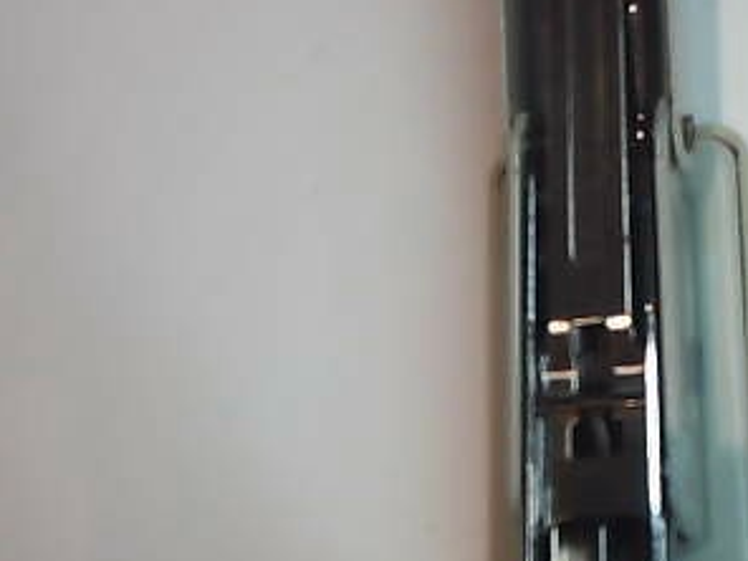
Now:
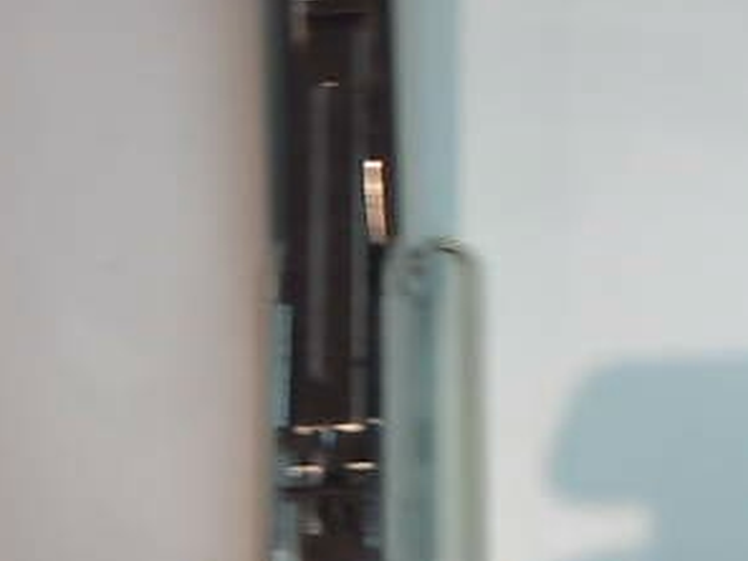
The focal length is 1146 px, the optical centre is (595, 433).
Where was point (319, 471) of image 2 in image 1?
[577, 380]
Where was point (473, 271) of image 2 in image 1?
[746, 174]
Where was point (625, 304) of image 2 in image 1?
out of view
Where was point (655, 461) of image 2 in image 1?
out of view
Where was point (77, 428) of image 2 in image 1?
[281, 378]
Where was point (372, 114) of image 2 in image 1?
out of view
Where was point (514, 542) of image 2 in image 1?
out of view
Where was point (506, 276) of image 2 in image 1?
out of view
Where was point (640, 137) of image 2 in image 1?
out of view
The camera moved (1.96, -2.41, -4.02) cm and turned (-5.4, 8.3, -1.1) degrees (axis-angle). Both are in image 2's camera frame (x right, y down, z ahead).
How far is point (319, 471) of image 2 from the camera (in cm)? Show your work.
Same point in image 1: (577, 380)
Lens distortion: small
Without the rotation = (577, 380) rotated by (5.4, -8.3, 1.1) degrees = (410, 267)
Shift in y = 267 - 471 = -204 px
Pixels from centre = 267 - 433 = -166 px
Depth = (focal length * move down - pixels from centre * move ahead) / shift = (1146 * (-2.41) - (-166) * (-4.02)) / (-204) = (-2761.86 - 667.32) / (-204) = -3429.18 / (-204) = 16.8 cm
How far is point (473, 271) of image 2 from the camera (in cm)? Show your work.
Same point in image 1: (746, 174)
Lens distortion: small
Without the rotation = (746, 174) rotated by (5.4, -8.3, 1.1) degrees = (587, 62)
Shift in y = 62 - 271 = -209 px
Pixels from centre = 62 - 433 = -371 px
Depth = (focal length * move down - pixels from centre * move ahead) / shift = (1146 * (-2.41) - (-371) * (-4.02)) / (-209) = (-2761.86 - 1491.42) / (-209) = -4253.28 / (-209) = 20.4 cm
